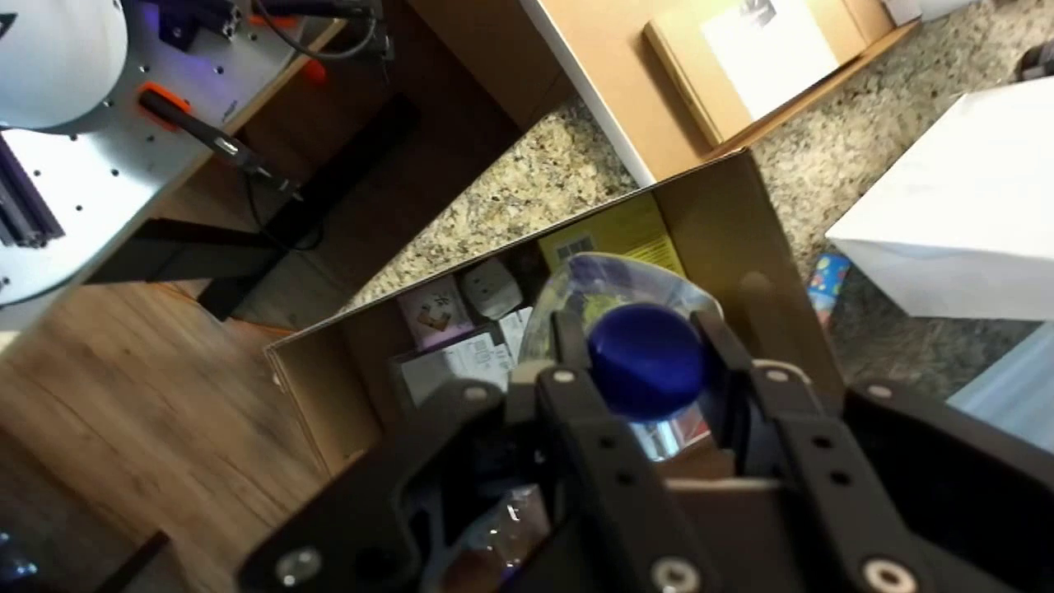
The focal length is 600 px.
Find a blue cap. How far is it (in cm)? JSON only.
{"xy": [645, 347], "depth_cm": 15.0}
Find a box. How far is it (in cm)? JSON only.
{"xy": [748, 50], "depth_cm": 71.0}
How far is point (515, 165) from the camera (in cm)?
69.1
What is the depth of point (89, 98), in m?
0.463
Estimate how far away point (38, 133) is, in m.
0.487
